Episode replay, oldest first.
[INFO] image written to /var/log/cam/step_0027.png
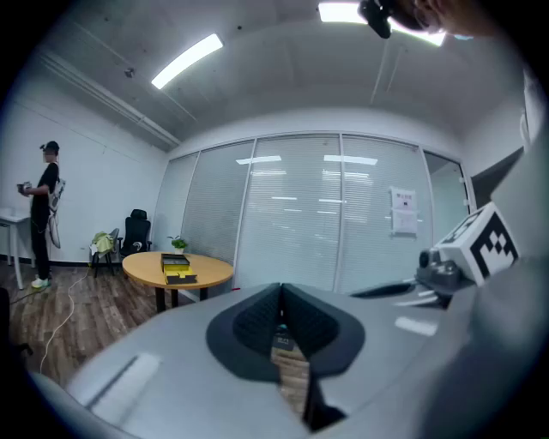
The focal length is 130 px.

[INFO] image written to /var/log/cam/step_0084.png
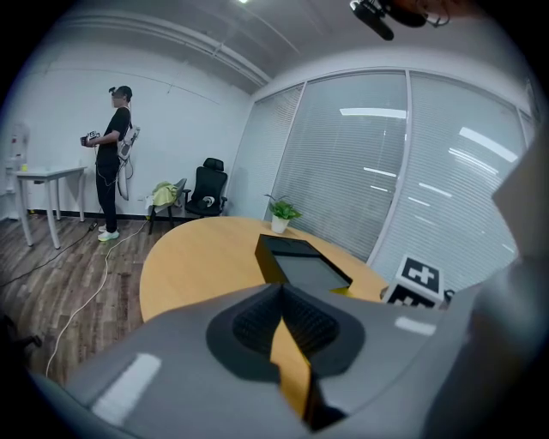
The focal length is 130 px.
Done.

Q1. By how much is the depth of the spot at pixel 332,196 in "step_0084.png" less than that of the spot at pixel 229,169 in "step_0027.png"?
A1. 0.72 m

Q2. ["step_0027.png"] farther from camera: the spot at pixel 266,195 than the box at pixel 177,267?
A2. yes

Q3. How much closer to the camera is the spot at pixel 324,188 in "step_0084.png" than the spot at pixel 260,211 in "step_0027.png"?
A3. 0.45 m

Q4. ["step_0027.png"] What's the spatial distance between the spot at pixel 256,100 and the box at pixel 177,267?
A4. 2.66 m

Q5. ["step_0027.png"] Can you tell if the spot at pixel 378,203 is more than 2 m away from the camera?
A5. no

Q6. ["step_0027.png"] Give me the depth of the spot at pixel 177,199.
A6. 1.89 m

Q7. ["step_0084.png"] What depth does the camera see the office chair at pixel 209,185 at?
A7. 1.90 m

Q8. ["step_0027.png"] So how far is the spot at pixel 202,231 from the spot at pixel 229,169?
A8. 0.92 m

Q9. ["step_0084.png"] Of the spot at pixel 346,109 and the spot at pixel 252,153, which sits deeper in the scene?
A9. the spot at pixel 252,153

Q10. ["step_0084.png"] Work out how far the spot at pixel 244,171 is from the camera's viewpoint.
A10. 1.78 m

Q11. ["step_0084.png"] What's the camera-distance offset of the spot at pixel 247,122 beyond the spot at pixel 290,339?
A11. 1.68 m

